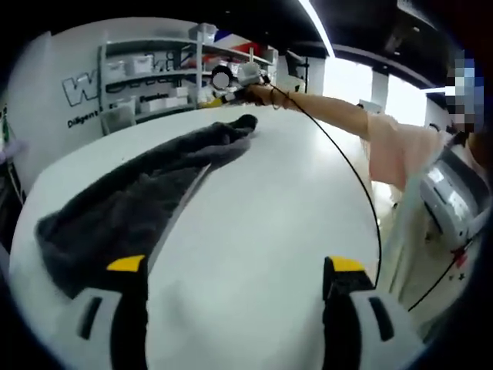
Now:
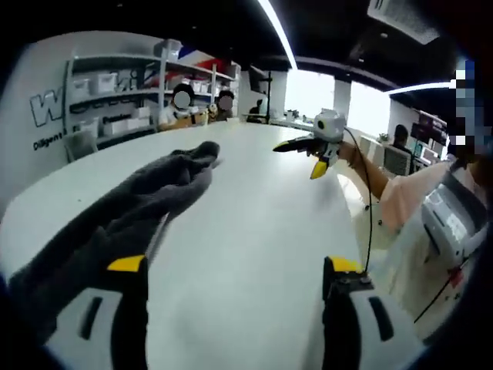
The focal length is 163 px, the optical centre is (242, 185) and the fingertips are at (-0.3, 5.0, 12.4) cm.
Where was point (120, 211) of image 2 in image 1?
[164, 163]
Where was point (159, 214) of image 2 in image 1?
[202, 164]
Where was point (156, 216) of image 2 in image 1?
[199, 165]
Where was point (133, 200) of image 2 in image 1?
[177, 155]
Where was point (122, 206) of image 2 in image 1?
[166, 160]
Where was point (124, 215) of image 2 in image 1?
[167, 166]
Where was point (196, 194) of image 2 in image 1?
[235, 154]
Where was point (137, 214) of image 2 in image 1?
[181, 164]
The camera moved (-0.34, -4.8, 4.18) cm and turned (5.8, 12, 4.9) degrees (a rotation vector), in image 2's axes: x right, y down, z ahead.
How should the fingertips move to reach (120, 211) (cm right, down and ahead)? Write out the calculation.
Match in image 1: (164, 163)
Lens distortion: too large to triangulate
Depth ≈ 23.6 cm
Right of the camera ≈ -22.6 cm
Down from the camera ≈ 4.9 cm
Offset = (right, down, depth) − fingertips = (-22.6, 4.9, 23.6) − (-0.3, 5.0, 12.4) = (-22.3, -0.1, 11.2) cm
Would closing now pinch that exact spot? no
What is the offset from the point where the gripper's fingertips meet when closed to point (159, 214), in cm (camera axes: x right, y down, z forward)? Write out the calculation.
Match in image 1: (202, 164)
Lens distortion: too large to triangulate
Depth ≈ 24.4 cm
Right of the camera ≈ -13.9 cm
Down from the camera ≈ 4.9 cm
Offset = (right, down, depth) − fingertips = (-13.9, 4.9, 24.4) − (-0.3, 5.0, 12.4) = (-13.6, -0.1, 12.0) cm
Would closing now pinch that exact spot? no
